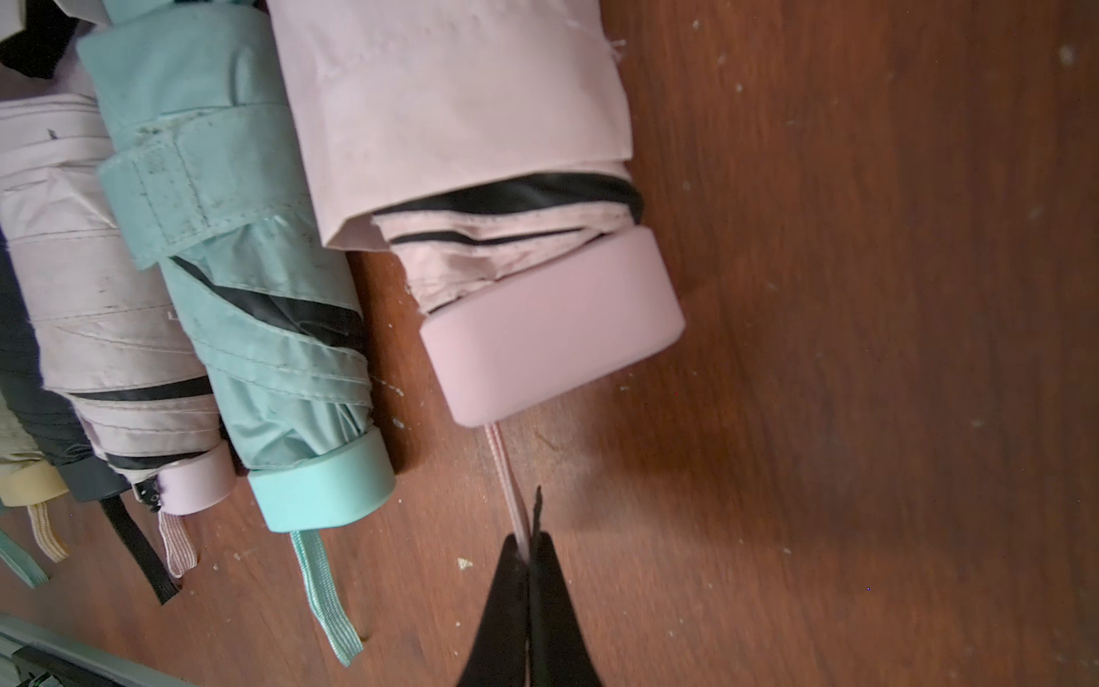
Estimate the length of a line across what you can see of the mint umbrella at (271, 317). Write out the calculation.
Real size ≈ 5.2 cm
Edge pixels: (193, 343), (355, 291)
Size in the image = sqrt((355 - 193)^2 + (343 - 291)^2) = 170 px
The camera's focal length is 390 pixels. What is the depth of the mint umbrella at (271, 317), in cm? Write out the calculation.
Distance = focal length * real size / size in the image = 390 * 5.2 / 170 = 11.9 cm
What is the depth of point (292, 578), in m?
0.19
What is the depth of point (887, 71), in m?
0.08
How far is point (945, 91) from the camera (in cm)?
7.6
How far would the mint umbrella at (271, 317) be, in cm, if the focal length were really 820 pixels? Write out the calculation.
Distance = focal length * real size / size in the image = 820 * 5.2 / 170 = 25.1 cm
